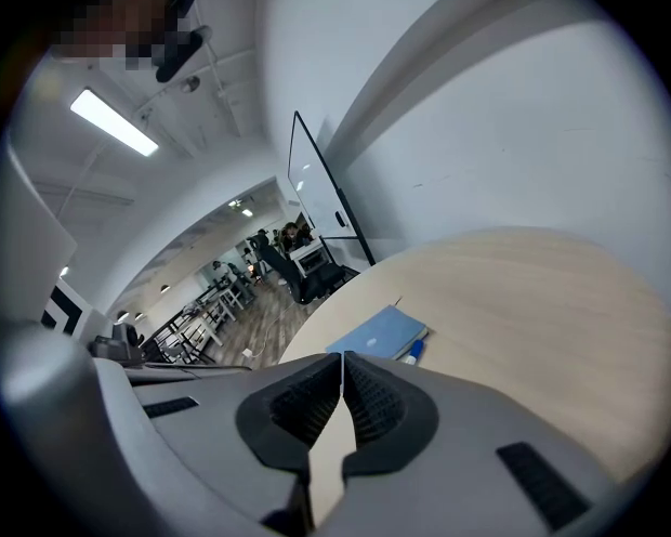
Which one is deeper in the image, the notebook at <380, 332> or the surface at <339, 134>?

The surface at <339, 134>.

In terms of distance from the camera, by what margin does the surface at <474, 248> exceed the surface at <486, 295>?

17.1 cm.

The surface at <338, 177> vs the surface at <316, 336>: is the first one nearer the camera? Yes or no?

No.

Let me know the depth of the surface at <249, 334>.

271.2 cm.

How far is the surface at <313, 199> away from the notebook at <380, 332>?

146.2 cm.

What distance is there between the surface at <249, 334> and the surface at <316, 336>?

287.3 cm.

